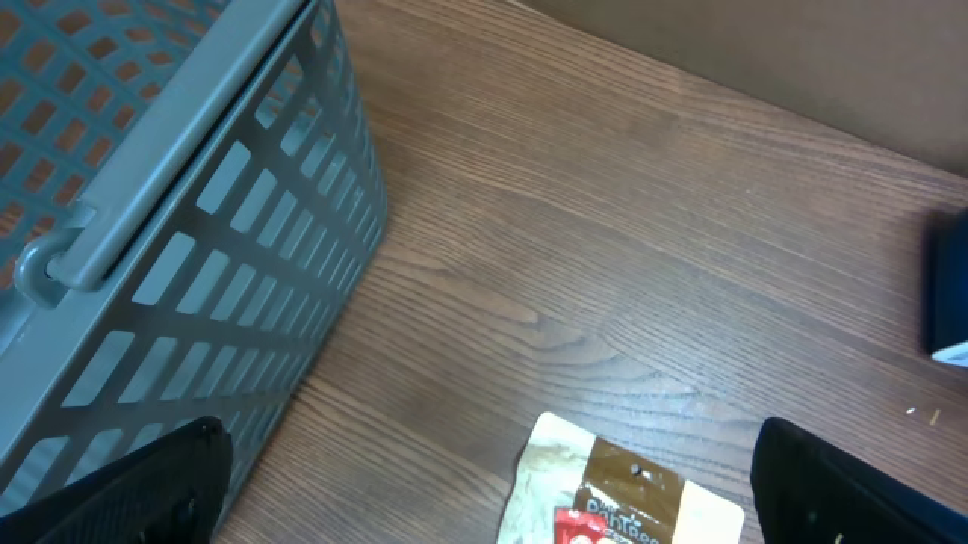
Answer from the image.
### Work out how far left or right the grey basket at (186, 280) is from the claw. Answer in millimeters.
left by 113 millimeters

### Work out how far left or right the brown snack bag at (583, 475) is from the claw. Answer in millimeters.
right by 69 millimeters

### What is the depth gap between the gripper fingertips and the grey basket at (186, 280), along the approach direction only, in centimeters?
9.4 centimeters

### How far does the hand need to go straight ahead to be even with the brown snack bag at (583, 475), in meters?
0.177 meters

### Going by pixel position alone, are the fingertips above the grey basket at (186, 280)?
no

